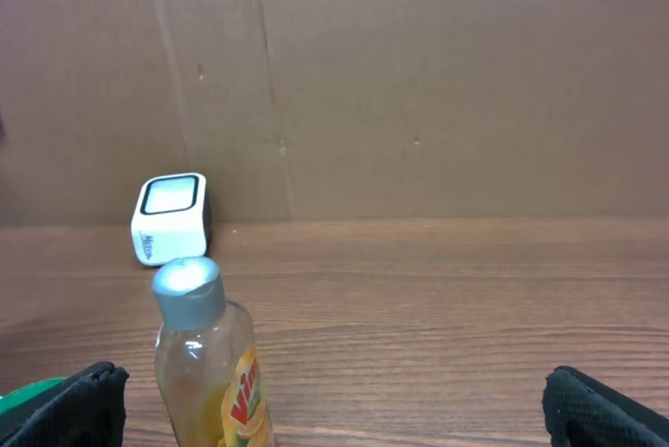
tool tip to the bottle along axis: 8 cm
required lateral move for the bottle: left
